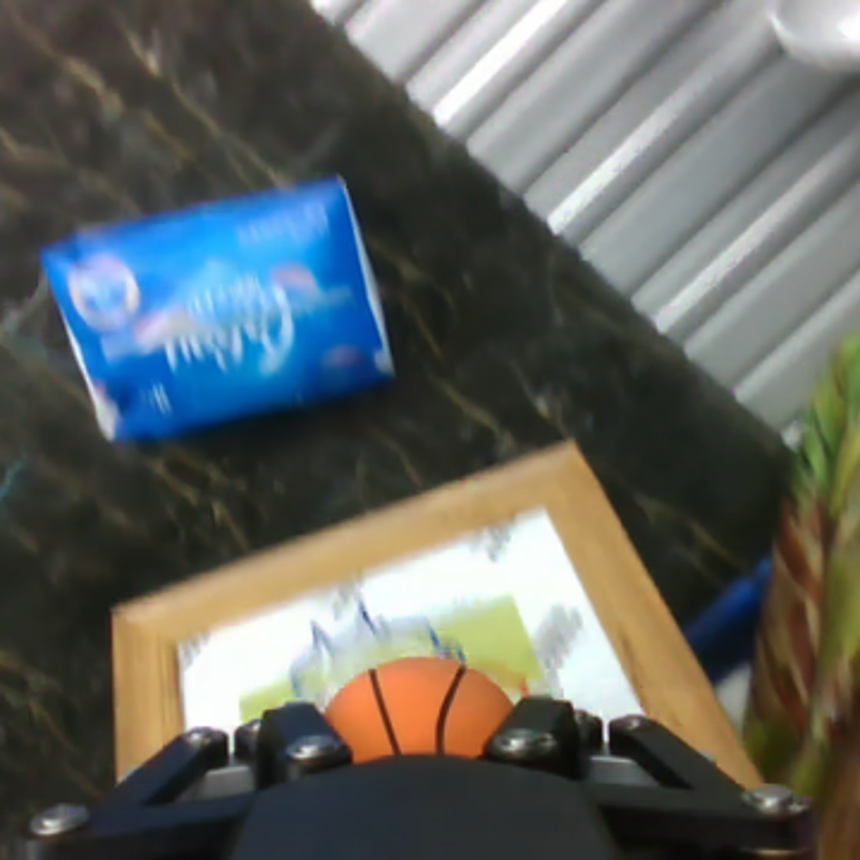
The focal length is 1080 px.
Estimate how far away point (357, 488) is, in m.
0.566
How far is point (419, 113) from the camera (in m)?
0.525
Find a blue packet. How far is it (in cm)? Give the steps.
Pixel: (220, 306)
Opposite edges: (75, 347), (370, 276)
Span in pixels = sqrt((370 - 75)**2 + (347 - 276)**2) = 303 px
Real span ~ 13.6 cm
Distance from the camera = focal length * real span / span in pixels = 1080 * 13.6 / 303 = 48.5 cm
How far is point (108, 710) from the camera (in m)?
0.583
